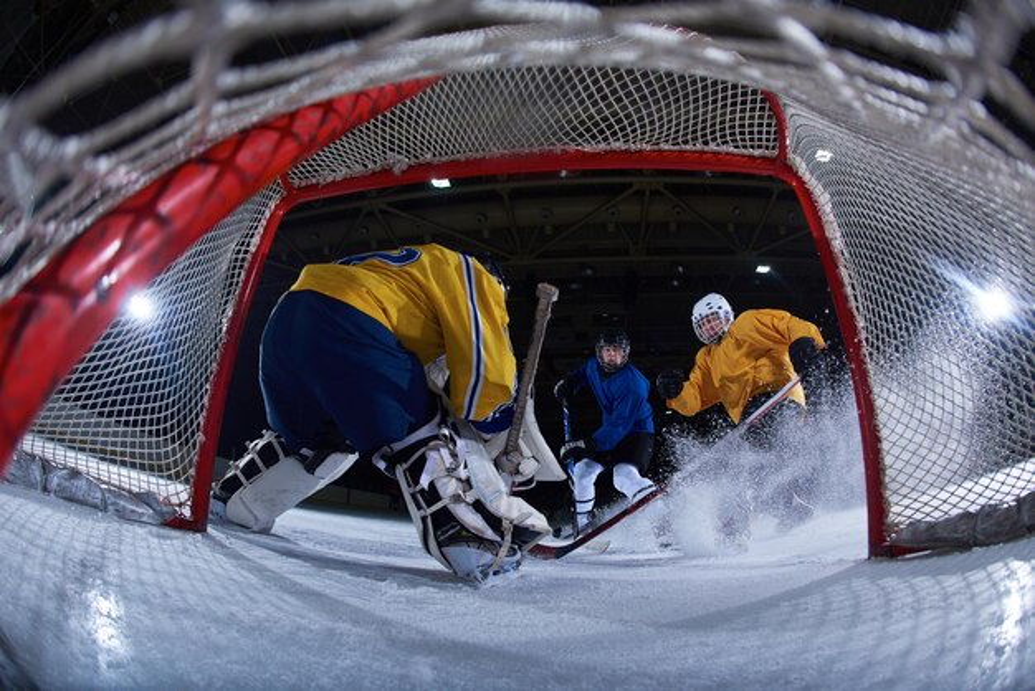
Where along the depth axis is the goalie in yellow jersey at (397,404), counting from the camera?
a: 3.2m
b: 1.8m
a: 3.2m
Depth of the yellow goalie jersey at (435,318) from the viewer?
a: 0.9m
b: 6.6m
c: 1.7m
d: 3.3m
d: 3.3m
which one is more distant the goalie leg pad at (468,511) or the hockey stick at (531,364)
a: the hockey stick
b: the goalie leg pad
a: the hockey stick
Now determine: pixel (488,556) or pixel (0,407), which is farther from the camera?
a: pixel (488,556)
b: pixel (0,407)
a: pixel (488,556)
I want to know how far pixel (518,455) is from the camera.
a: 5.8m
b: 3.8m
b: 3.8m
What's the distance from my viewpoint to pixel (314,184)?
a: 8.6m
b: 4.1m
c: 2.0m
b: 4.1m
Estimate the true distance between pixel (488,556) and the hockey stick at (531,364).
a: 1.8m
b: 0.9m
b: 0.9m
